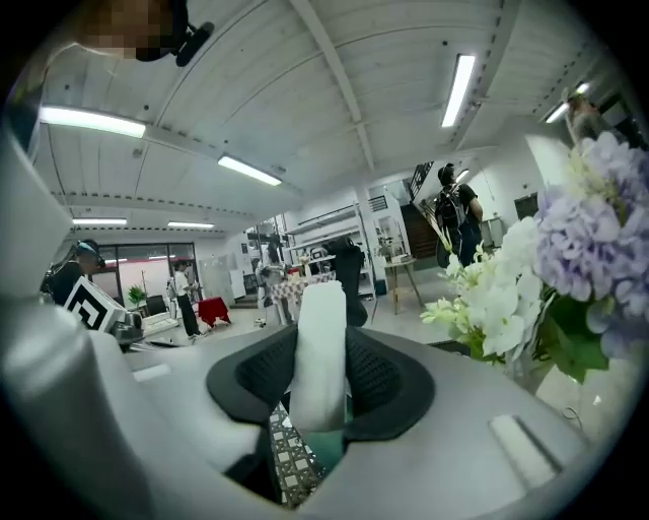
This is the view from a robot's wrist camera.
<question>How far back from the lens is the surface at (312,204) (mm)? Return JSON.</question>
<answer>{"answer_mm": 4877}</answer>
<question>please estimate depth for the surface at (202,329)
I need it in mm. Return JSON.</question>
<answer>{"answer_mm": 2781}</answer>
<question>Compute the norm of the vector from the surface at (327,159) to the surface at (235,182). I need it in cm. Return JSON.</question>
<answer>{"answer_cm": 191.0}</answer>
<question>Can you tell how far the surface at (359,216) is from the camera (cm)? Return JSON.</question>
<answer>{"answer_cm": 304.1}</answer>
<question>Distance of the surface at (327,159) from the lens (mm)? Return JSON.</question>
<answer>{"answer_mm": 2782}</answer>
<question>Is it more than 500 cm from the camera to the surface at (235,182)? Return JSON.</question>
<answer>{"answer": false}</answer>
